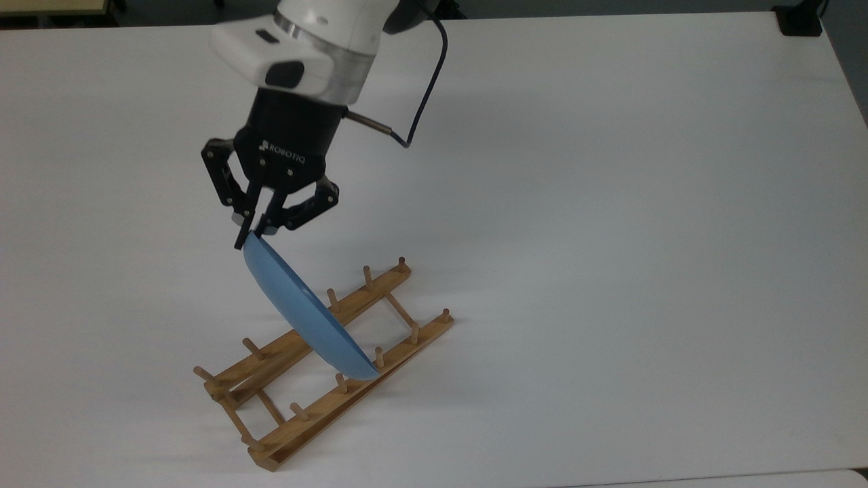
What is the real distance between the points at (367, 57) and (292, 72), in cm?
6.7
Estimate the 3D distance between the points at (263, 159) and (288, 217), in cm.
6.4
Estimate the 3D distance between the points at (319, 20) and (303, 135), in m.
0.095
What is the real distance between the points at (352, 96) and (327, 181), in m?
0.094
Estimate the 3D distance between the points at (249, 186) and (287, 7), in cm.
16.2
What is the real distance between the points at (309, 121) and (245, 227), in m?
0.134
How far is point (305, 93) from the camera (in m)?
0.499
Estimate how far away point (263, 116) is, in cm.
51.0
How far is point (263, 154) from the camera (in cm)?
54.1
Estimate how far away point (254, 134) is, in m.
0.535
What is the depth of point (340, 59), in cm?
47.9
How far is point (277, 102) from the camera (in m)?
0.500
